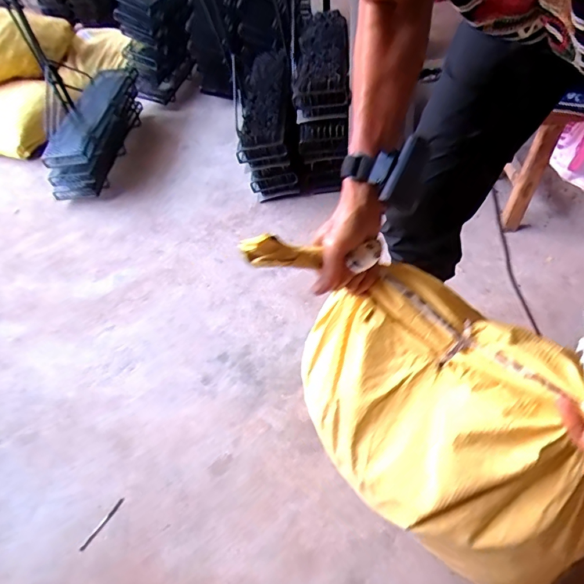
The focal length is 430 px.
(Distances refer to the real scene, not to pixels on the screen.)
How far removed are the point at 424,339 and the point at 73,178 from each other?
3.680 feet

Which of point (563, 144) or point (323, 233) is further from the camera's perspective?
point (563, 144)

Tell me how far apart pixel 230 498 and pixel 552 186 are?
1.213m

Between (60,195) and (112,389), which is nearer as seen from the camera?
(112,389)

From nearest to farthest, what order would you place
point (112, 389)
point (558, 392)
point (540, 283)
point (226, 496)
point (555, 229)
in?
point (558, 392) < point (226, 496) < point (112, 389) < point (540, 283) < point (555, 229)

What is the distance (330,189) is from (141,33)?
92.6cm

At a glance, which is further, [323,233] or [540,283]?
[540,283]

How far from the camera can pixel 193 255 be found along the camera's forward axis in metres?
1.161

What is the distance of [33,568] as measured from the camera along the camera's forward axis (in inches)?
28.90

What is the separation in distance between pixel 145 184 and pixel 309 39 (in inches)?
26.80

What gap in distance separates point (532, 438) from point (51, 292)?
1.093 meters

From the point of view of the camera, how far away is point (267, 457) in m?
0.824

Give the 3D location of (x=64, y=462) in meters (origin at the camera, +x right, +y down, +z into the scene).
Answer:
(-0.446, 0.335, 0.835)

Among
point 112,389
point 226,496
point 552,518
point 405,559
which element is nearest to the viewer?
point 552,518

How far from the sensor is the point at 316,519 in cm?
76.0

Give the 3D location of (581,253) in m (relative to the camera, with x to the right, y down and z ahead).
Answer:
(0.743, -0.099, 1.091)

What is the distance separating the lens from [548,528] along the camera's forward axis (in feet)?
1.328

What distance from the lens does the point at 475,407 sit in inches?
15.30

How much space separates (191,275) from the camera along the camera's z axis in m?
1.117

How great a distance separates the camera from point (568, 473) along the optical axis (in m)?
0.380

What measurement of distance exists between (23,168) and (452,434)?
140.9 centimetres

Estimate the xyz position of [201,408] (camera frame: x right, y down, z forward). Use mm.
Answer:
(-190, 244, 894)

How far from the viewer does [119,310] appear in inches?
41.69
